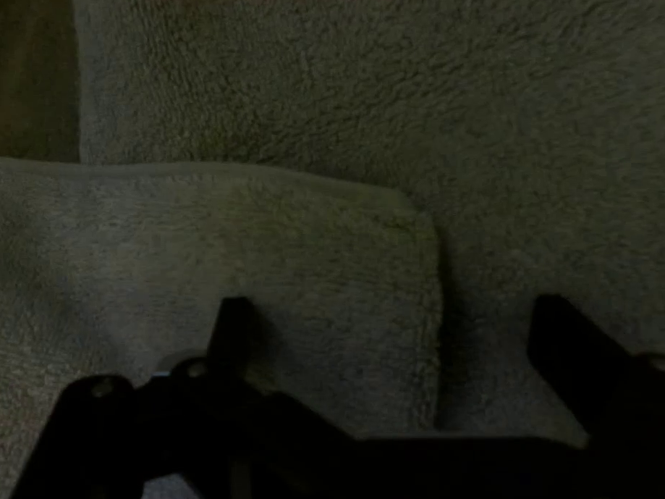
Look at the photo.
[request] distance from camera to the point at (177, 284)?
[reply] 15.9cm
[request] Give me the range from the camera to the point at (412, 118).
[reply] 17.0cm
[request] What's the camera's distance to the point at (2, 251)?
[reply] 16.2cm
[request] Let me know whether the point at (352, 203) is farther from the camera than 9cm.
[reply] yep
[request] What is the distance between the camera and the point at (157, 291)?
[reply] 16.0cm
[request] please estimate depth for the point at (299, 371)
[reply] 15.8cm
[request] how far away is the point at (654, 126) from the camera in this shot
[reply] 16.0cm
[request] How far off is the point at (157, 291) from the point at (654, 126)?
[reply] 15.3cm
